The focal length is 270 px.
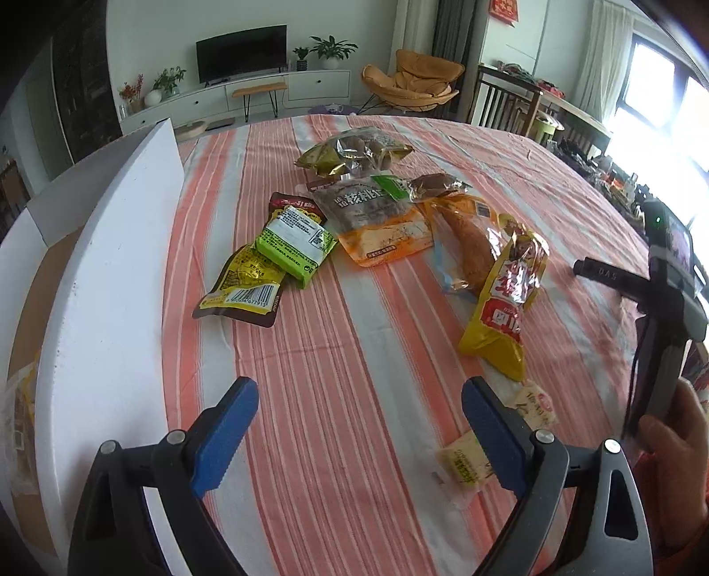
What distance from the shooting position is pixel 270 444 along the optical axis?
0.136 meters

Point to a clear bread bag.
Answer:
[465, 248]

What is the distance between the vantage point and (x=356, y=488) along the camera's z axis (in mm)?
126

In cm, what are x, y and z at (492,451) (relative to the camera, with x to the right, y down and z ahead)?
(4.7, 5.2, 7.8)

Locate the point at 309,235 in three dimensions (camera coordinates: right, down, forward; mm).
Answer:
(-39, -55, 210)

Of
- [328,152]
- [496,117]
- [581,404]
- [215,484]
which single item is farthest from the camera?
[496,117]

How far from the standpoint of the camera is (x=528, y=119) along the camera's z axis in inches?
52.45

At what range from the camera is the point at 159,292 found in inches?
7.19

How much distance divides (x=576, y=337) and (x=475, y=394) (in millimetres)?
183

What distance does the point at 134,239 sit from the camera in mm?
146

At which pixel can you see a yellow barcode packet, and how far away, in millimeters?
(242, 288), 184 millimeters

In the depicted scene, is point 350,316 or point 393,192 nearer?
point 350,316

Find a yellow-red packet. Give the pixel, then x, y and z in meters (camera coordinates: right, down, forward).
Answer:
[505,306], at (0.101, 0.001, 0.168)

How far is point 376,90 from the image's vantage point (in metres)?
1.449

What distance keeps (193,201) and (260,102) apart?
2.485 metres

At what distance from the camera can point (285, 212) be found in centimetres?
20.9

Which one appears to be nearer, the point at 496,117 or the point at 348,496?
the point at 348,496

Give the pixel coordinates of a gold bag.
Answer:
[355, 153]

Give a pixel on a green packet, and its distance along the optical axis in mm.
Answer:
[295,246], 201 mm

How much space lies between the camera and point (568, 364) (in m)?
0.176

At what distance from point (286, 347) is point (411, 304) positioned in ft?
0.313

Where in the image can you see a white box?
[111,266]

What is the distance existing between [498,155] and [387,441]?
1.745ft
